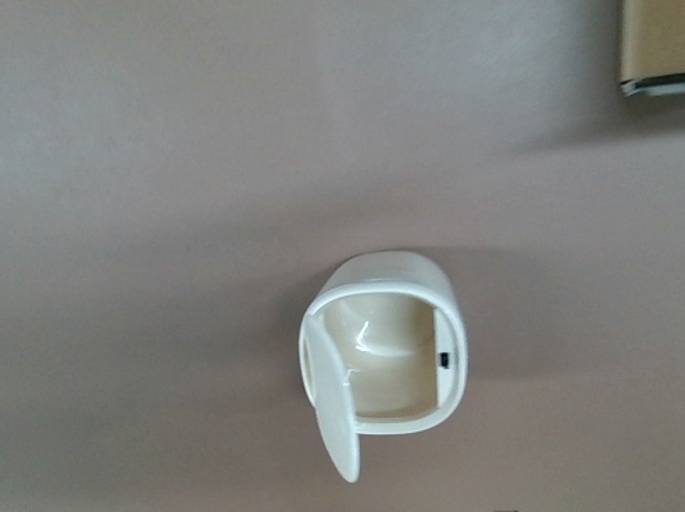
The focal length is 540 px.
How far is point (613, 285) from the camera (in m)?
0.53
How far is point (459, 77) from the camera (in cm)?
47.0
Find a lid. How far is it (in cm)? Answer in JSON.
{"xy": [332, 401], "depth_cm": 42.4}
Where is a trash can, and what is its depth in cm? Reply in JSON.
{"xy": [389, 344], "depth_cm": 56.7}
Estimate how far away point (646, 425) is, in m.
0.58
